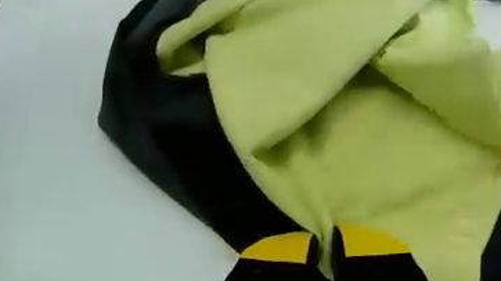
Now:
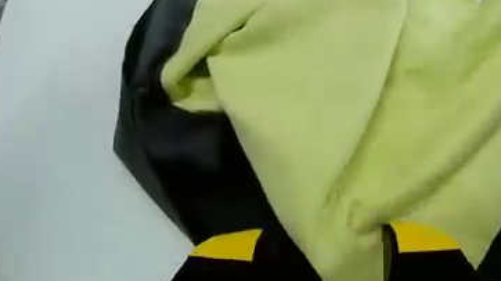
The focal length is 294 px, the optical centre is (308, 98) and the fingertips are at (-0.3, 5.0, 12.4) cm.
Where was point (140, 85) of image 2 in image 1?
[134, 48]
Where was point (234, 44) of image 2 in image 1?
[238, 29]
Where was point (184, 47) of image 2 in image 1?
[191, 21]
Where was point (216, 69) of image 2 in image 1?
[211, 49]
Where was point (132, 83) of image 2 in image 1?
[125, 44]
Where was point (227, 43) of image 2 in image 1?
[232, 26]
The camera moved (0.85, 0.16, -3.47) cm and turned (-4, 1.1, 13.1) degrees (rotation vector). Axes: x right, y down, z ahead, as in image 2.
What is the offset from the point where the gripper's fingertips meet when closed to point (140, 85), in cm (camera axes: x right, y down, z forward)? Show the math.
In image 1: (134, 48)
Lens distortion: significant, but it mostly cancels in the depth
With the camera's turn undone = (134, 48) rotated by (4, -1.1, -13.1) degrees = (115, 69)
Disparity in x = 115 - 140 = -25 px
Pixels from centre = 115 - 308 = -193 px
Depth = (focal length * move right - pixels from centre * move ahead) / disparity = (294 * 0.85 - (-193) * (-3.47)) / (-25) = (249.9 - 669.71) / (-25) = -419.81 / (-25) = 16.8 cm
Right of the camera ≈ -10.8 cm
Down from the camera ≈ -0.9 cm
From the fingertips = (right, down, depth) - fingertips = (-10.8, -0.9, 16.8) - (-0.3, 5.0, 12.4) = (-10.5, -5.9, 4.4) cm
Would closing now pinch that exact spot? no
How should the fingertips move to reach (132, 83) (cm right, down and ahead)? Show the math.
In image 1: (125, 44)
Lens distortion: significant, but it mostly cancels in the depth
With the camera's turn undone = (125, 44) rotated by (4, -1.1, -13.1) degrees = (105, 67)
Disparity in x = 105 - 132 = -27 px
Pixels from centre = 105 - 308 = -203 px
Depth = (focal length * move right - pixels from centre * move ahead) / disparity = (294 * 0.85 - (-203) * (-3.47)) / (-27) = (249.9 - 704.41) / (-27) = -454.51 / (-27) = 16.8 cm
Right of the camera ≈ -11.5 cm
Down from the camera ≈ -1.0 cm
From the fingertips = (right, down, depth) - fingertips = (-11.5, -1.0, 16.8) - (-0.3, 5.0, 12.4) = (-11.2, -6.0, 4.4) cm
Would closing now pinch that exact spot? no
